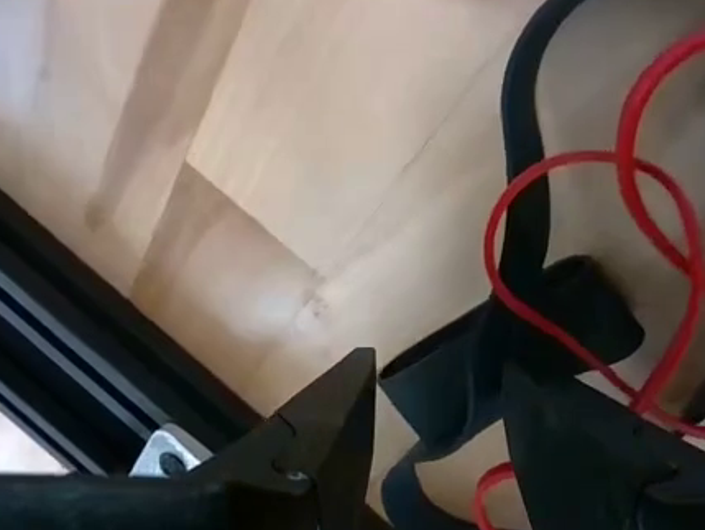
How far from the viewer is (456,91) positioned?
95 millimetres

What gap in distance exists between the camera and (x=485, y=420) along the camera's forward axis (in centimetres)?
8.7

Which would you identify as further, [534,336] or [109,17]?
[109,17]

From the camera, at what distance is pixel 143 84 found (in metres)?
0.124

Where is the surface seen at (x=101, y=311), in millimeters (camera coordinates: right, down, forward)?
(-73, 14, 157)

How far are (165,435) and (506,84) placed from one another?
125mm

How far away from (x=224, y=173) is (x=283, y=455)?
0.079 metres

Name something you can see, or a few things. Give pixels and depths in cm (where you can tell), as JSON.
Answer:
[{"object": "dark frame rail", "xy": [25, 292], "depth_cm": 15.2}, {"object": "black band", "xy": [456, 387]}]

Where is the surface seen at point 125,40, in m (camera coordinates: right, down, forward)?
(-0.050, -0.049, 0.120)

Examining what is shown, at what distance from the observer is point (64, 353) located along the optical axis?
0.159 m

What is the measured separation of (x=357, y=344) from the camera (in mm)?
131

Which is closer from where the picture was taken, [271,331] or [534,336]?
[534,336]

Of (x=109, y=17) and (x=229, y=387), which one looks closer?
(x=109, y=17)

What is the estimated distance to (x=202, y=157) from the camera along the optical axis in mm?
126

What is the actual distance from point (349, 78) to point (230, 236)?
2.01 inches

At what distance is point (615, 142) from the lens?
87mm

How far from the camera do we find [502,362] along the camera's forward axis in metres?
0.096
